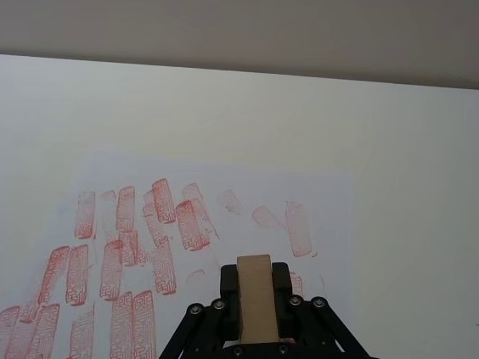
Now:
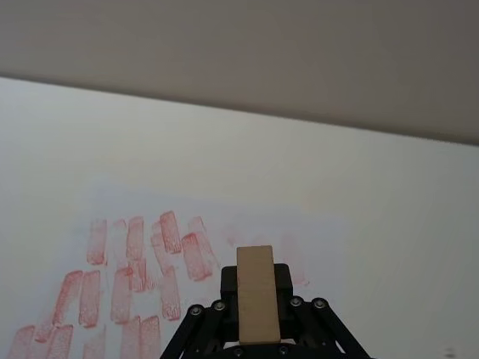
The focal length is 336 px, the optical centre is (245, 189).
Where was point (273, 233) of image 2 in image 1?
[277, 196]
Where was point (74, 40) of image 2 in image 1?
[53, 3]
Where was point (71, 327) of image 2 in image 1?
[58, 305]
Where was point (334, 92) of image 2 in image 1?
[340, 39]
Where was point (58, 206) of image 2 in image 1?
[43, 180]
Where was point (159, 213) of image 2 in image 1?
[151, 181]
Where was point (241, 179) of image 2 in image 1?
[240, 141]
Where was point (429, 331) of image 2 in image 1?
[458, 295]
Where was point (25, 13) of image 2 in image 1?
out of view
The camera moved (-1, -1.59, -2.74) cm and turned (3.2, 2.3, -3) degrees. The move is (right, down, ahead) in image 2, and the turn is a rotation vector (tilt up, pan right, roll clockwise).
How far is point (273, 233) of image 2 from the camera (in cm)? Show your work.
Match in image 1: (277, 196)
Lens distortion: small
With the camera's turn undone = (277, 196) rotated by (-3.2, -2.3, 3) degrees = (263, 216)
Shift in y = 216 - 233 = -17 px
Pixels from centre = 216 - 189 = 27 px
Depth = (focal length × move down - pixels from centre × move ahead) / shift = (336 × (-1.59) - 27 × (-2.74)) / (-17) = (-534.24 - (-73.98)) / (-17) = -460.26 / (-17) = 27.1 cm
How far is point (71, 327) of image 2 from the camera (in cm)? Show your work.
Match in image 1: (58, 305)
Lens distortion: small
With the camera's turn undone = (58, 305) rotated by (-3.2, -2.3, 3) degrees = (29, 319)
Shift in x = 29 - 71 = -42 px
Pixels from centre = 29 - 245 = -216 px
Depth = (focal length × move right - pixels from centre × move ahead) / shift = (336 × (-1) - (-216) × (-2.74)) / (-42) = (-336 - 591.84) / (-42) = -927.84 / (-42) = 22.1 cm
